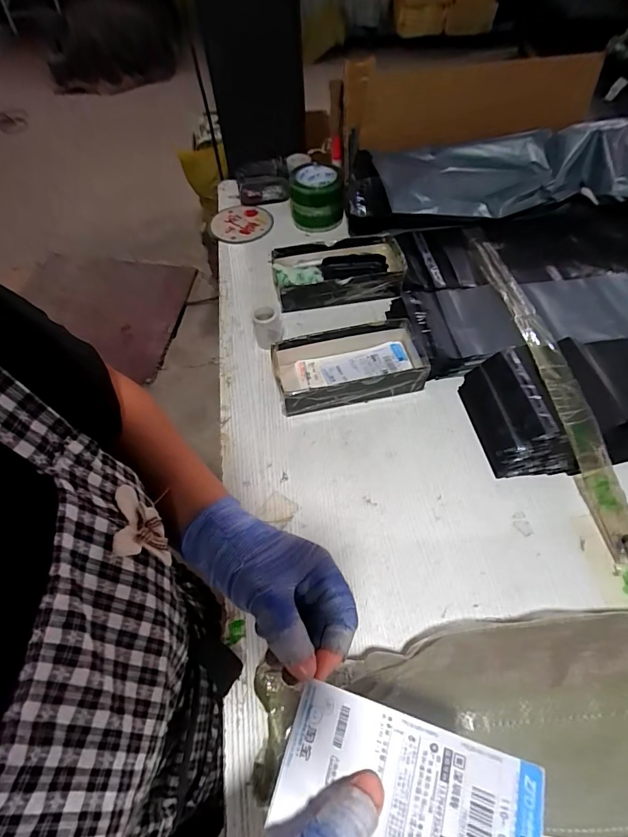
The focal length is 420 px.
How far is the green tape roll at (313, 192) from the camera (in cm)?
84.7
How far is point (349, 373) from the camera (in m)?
0.60
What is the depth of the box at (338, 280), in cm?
74.7
